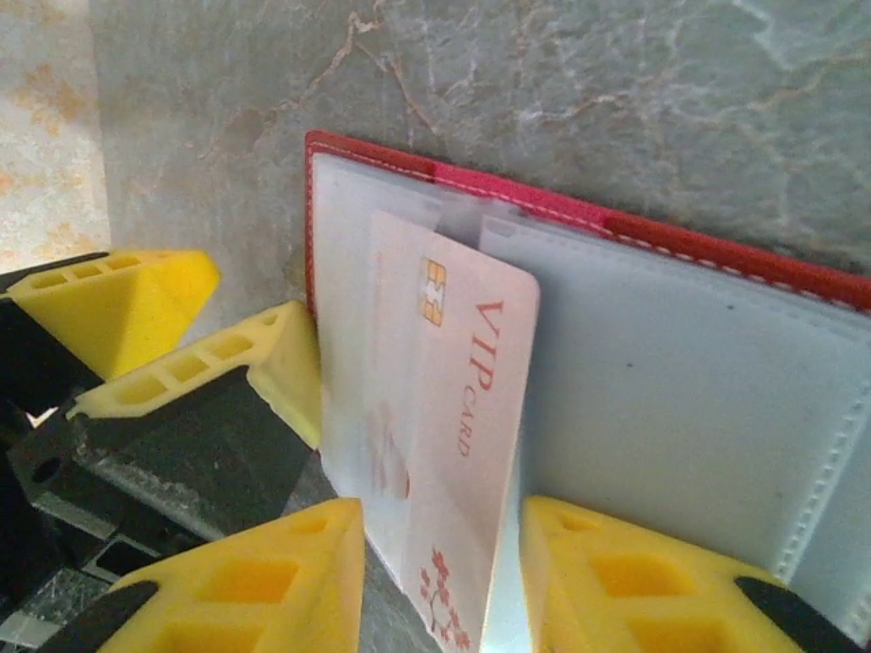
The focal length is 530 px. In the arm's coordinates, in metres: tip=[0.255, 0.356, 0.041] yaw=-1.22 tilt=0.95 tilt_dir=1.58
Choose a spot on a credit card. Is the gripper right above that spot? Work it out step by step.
Credit card: pixel (463, 395)
Spot straight below the gripper: (484, 505)
Offset right in the image ≈ -0.008 m
Offset up in the image ≈ 0.020 m
Image right, in the arm's axes = (cos(yaw), sin(yaw)) = (cos(-1.22), sin(-1.22)) = (0.344, -0.939)
Image up, in the arm's axes = (-sin(yaw), cos(yaw)) = (0.939, 0.344)
Move = offset right × image right + offset up × image up = -0.008 × (0.344, -0.939) + 0.020 × (0.939, 0.344) = (0.016, 0.014) m
Target = tip + move = (0.255, 0.356) + (0.016, 0.014) = (0.271, 0.370) m
Distance to move = √(0.016² + 0.014²) = 0.021 m
Lined up (within 0.02 m)? 0.021 ≥ 0.02, so no
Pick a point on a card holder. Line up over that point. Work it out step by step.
Card holder: pixel (599, 225)
Spot straight below the gripper: (484, 505)
Offset right in the image ≈ 0.016 m
Offset up in the image ≈ 0.052 m
Image right, in the arm's axes = (cos(yaw), sin(yaw)) = (cos(-1.22), sin(-1.22)) = (0.344, -0.939)
Image up, in the arm's axes = (-sin(yaw), cos(yaw)) = (0.939, 0.344)
Move = offset right × image right + offset up × image up = 0.016 × (0.344, -0.939) + 0.052 × (0.939, 0.344) = (0.054, 0.003) m
Target = tip + move = (0.255, 0.356) + (0.054, 0.003) = (0.309, 0.359) m
Distance to move = √(0.054² + 0.003²) = 0.054 m
Already lined up (within 0.02 m)? 0.054 ≥ 0.02, so no
